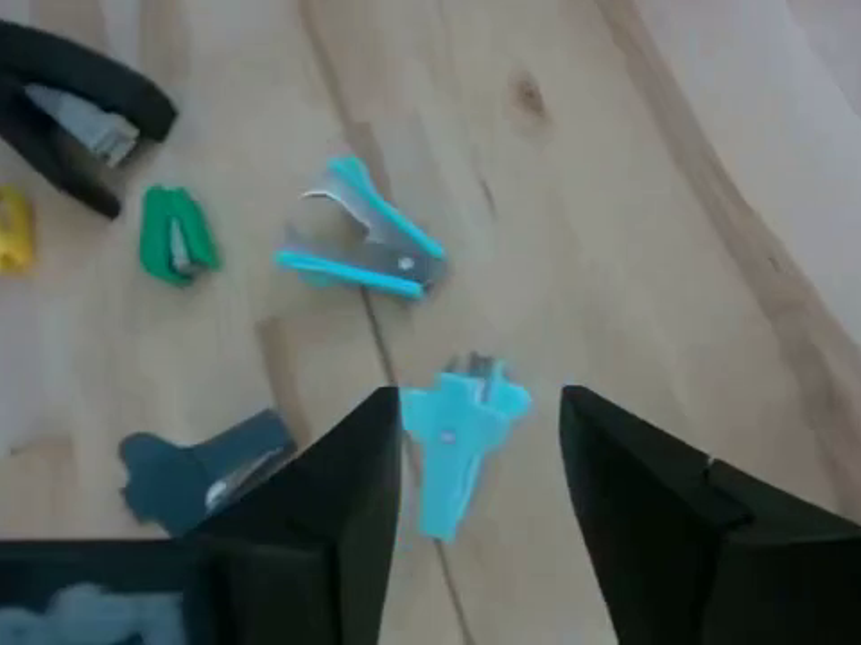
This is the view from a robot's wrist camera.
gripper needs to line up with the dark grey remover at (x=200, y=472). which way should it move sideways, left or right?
left

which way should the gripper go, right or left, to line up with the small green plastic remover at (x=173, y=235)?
left

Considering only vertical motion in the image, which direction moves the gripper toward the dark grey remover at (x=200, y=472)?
down

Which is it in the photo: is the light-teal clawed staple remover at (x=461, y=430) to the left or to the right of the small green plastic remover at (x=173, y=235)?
right

